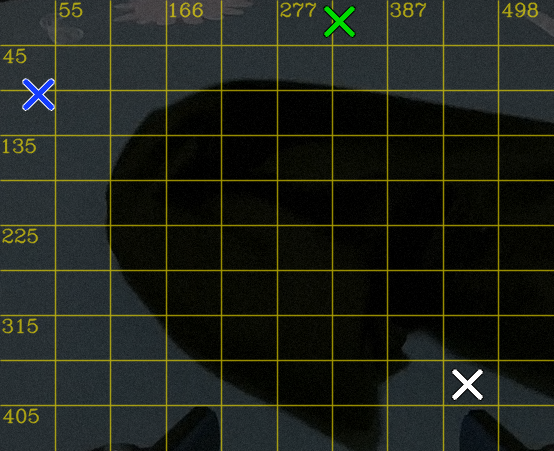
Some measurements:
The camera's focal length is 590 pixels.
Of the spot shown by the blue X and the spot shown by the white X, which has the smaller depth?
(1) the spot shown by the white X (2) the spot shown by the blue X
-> (1)
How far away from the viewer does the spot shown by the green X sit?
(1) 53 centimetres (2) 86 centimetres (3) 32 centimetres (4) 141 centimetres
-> (1)
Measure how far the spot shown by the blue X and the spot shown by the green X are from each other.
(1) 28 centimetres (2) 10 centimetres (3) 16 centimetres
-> (1)
